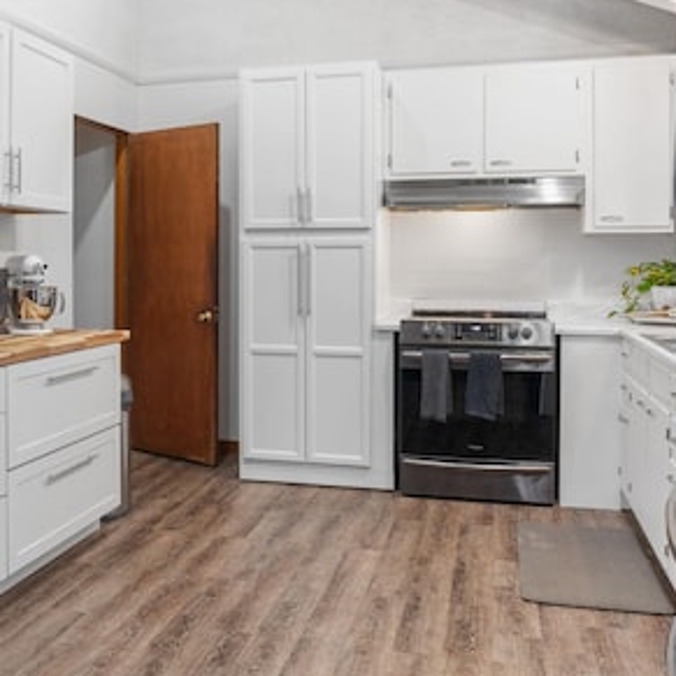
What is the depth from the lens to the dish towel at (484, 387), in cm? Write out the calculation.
Opposite edges: (484, 352), (484, 420)
Real size parallel to the image plane ≈ 35.2 cm
Size in the image = 420 - 352 = 68 px
Focal length ≈ 840 px
Depth = focal length · real size / size in the image = 840 · 35.2 / 68 = 434.8 cm
